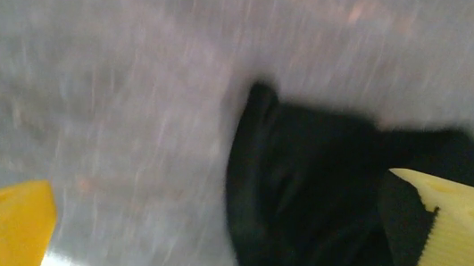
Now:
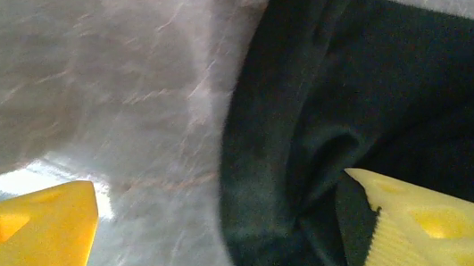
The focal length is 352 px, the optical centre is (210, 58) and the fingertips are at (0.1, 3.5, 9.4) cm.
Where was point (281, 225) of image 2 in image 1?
[261, 224]
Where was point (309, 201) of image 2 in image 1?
[277, 211]
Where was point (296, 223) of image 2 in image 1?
[271, 225]
